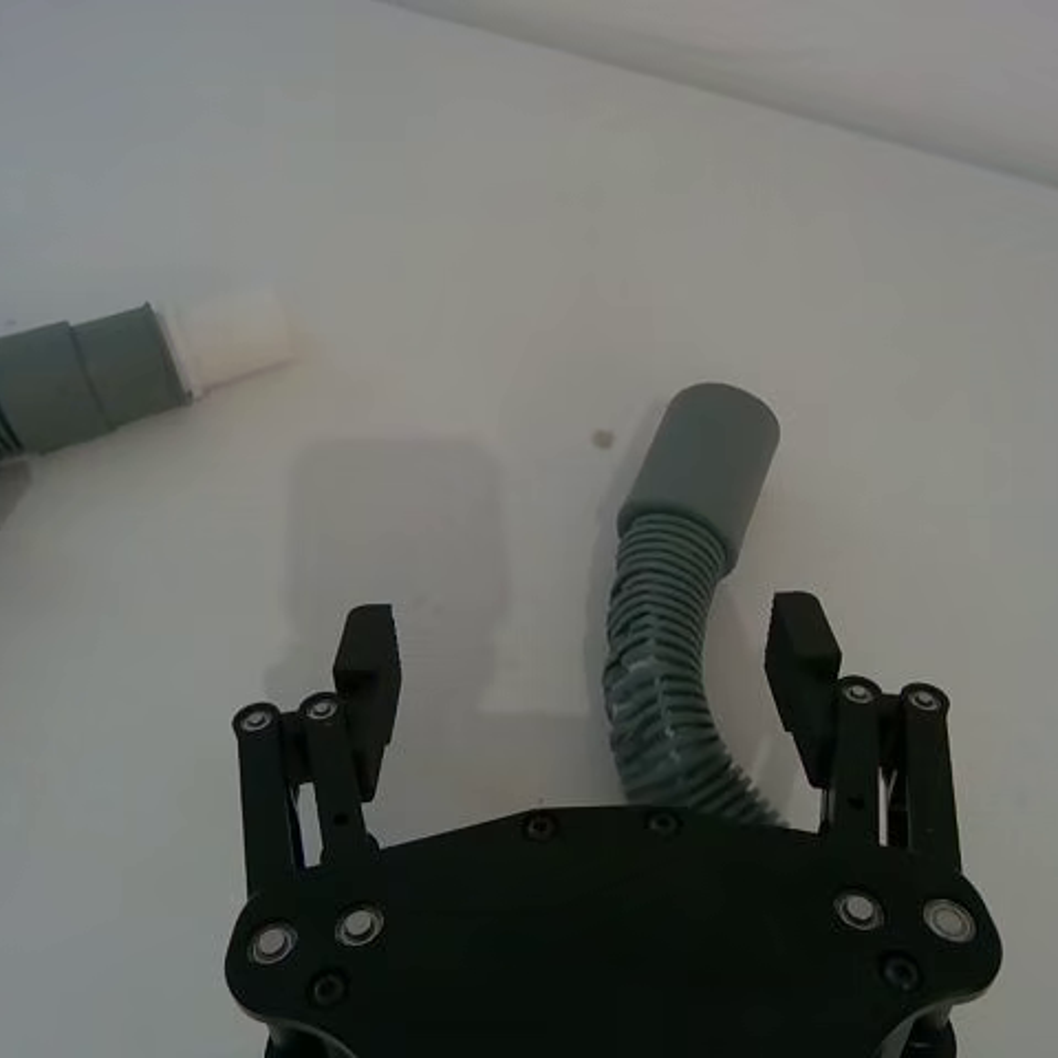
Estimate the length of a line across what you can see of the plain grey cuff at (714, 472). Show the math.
True span ≈ 2.6 cm
Edges: (649, 445), (758, 491)
Span in the image = √((758 - 649)² + (491 - 445)²) = 118 px
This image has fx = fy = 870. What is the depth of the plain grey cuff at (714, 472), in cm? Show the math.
Distance = focal length · true span / span in the image = 870 · 2.6 / 118 = 19.2 cm
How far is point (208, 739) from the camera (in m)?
0.167
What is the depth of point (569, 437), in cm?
21.4
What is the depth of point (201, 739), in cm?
16.7
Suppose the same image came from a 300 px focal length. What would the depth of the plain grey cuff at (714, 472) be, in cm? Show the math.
Distance = focal length · true span / span in the image = 300 · 2.6 / 118 = 6.6 cm
